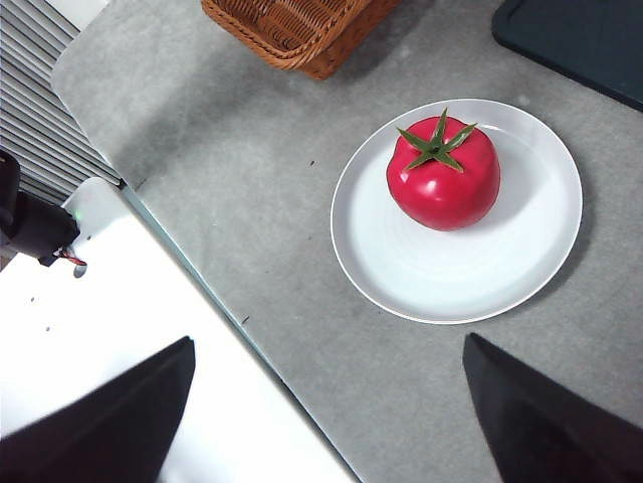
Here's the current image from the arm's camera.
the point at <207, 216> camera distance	18.0 in.
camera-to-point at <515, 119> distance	13.8 in.
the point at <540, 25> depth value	15.1 in.
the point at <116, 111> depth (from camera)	22.8 in.
